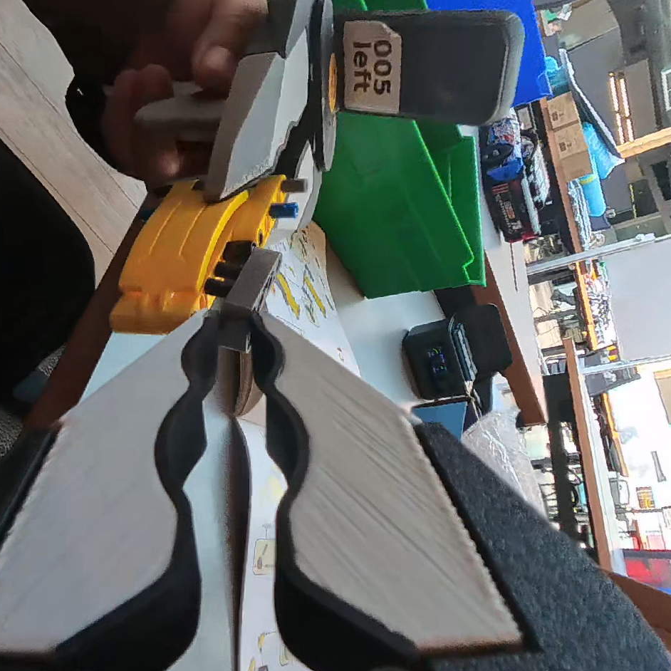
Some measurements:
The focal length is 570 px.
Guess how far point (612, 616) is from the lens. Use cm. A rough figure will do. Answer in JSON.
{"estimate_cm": 7}
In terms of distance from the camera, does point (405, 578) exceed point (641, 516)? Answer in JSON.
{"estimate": false}
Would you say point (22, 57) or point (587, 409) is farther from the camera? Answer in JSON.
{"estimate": "point (587, 409)"}
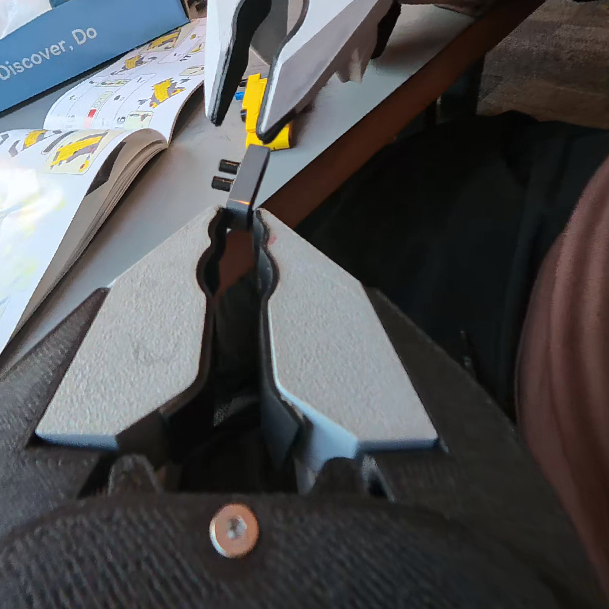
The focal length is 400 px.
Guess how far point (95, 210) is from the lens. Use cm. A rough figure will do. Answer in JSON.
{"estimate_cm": 20}
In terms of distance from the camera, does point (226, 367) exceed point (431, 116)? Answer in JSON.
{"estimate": false}
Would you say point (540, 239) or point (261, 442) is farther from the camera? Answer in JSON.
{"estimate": "point (540, 239)"}
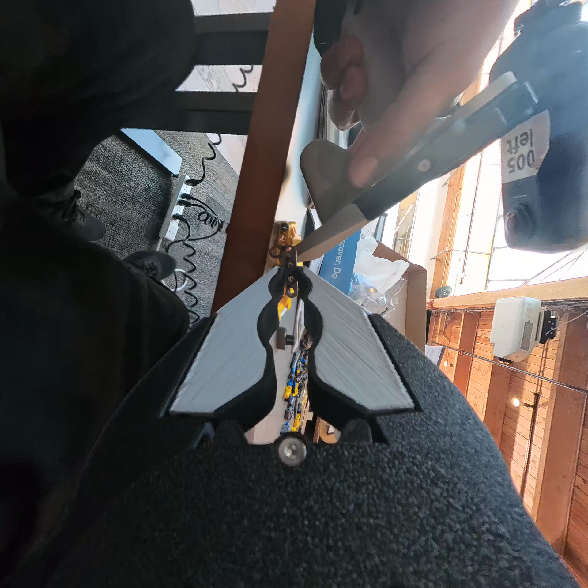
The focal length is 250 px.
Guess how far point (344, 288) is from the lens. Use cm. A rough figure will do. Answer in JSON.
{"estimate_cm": 40}
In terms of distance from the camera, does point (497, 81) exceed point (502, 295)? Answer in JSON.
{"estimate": false}
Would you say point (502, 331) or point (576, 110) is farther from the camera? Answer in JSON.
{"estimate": "point (502, 331)"}
